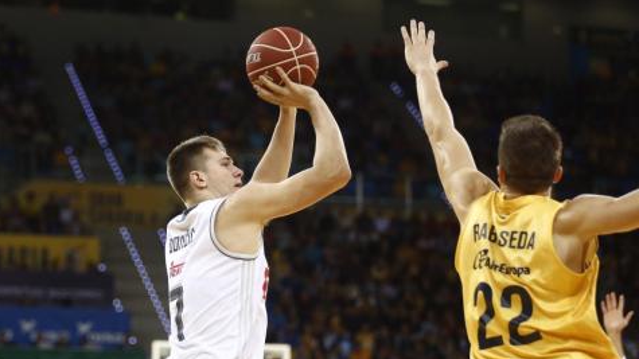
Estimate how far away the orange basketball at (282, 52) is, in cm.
680.5
